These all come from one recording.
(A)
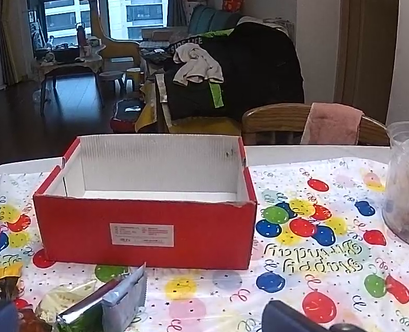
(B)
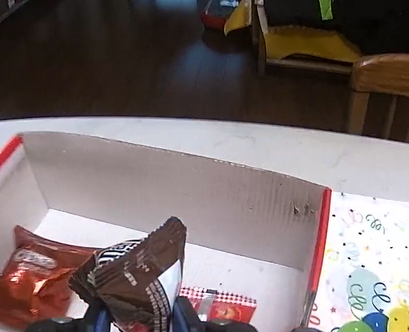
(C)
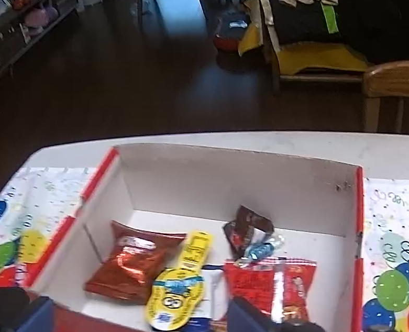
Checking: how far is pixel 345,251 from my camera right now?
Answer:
41 cm
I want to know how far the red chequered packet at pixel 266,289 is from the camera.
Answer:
37 cm
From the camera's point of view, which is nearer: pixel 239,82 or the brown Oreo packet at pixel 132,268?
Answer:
the brown Oreo packet at pixel 132,268
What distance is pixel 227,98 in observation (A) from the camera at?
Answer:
221 cm
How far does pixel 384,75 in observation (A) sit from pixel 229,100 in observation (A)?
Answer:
120 cm
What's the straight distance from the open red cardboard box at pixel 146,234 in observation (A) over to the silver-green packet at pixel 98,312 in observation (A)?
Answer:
13 cm
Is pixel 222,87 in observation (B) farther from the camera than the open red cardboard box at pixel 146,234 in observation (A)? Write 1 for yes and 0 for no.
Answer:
1
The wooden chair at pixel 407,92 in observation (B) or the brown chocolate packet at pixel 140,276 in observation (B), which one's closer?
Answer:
the brown chocolate packet
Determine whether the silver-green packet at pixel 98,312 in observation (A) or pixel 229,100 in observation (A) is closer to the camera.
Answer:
the silver-green packet at pixel 98,312 in observation (A)
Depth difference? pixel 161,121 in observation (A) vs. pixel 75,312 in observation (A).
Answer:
197 cm
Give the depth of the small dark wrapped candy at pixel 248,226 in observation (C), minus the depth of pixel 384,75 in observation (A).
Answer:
-208 cm
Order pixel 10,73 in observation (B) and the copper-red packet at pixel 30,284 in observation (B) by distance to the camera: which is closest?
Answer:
the copper-red packet at pixel 30,284 in observation (B)
